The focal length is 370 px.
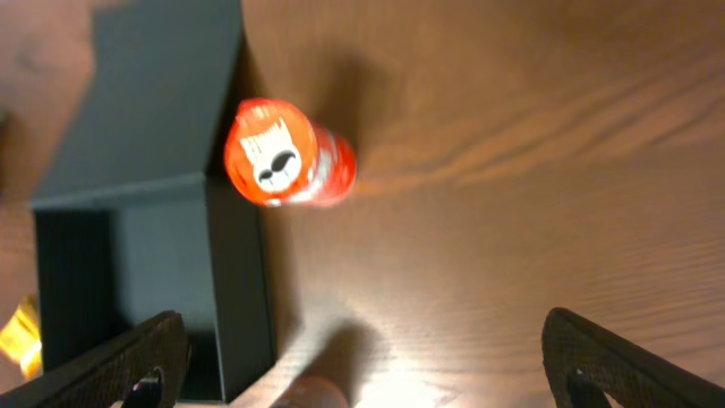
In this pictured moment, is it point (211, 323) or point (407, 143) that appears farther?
point (211, 323)

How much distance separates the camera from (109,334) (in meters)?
0.405

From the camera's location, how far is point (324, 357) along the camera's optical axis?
1.140 feet

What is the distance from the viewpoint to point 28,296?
44.8 cm

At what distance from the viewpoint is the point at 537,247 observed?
11.80 inches

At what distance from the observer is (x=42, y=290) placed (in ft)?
1.125

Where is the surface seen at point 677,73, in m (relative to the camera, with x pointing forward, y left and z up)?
(0.276, -0.242, 0.098)

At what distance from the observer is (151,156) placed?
0.331 meters

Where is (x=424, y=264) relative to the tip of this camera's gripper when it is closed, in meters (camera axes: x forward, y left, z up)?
(0.229, -0.057, -0.020)

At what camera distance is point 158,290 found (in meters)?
0.397

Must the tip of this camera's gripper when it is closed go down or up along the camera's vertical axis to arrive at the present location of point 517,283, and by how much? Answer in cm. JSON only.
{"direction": "down", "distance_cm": 3.3}

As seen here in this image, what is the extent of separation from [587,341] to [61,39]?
596mm

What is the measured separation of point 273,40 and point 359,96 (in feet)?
0.363

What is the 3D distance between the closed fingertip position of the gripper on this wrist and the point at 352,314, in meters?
0.256

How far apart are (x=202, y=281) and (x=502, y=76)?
1.145 feet

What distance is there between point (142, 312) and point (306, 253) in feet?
0.681

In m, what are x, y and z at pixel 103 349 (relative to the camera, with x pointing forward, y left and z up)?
(0.071, 0.050, -0.029)

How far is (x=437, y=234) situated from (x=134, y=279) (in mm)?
335

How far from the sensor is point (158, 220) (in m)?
0.398

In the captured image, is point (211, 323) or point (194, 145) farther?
point (211, 323)

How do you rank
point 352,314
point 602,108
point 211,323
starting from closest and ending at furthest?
point 602,108, point 352,314, point 211,323

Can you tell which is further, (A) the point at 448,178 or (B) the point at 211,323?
(B) the point at 211,323

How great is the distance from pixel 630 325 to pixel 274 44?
0.397m

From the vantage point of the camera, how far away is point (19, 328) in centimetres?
41.8

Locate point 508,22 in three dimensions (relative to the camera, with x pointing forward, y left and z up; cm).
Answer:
(30.9, -12.6, 15.3)

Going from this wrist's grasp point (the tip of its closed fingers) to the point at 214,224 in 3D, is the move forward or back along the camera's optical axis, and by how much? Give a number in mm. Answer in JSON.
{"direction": "forward", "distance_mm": 201}

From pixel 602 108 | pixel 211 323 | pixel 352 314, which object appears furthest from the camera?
pixel 211 323
